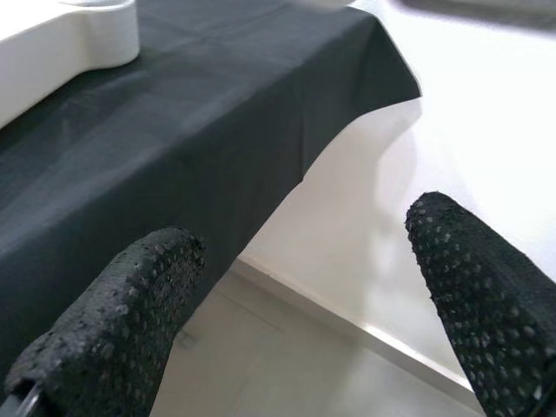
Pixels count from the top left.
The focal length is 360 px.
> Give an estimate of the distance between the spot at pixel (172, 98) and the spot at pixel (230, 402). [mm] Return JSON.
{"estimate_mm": 752}
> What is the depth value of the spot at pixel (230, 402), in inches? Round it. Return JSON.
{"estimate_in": 31}
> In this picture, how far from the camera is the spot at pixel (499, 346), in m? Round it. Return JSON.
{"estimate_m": 0.06}
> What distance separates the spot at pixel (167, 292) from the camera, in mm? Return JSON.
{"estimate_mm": 77}
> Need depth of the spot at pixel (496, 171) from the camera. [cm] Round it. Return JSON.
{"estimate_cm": 46}
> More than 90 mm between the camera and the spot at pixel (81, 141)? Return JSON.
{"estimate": true}
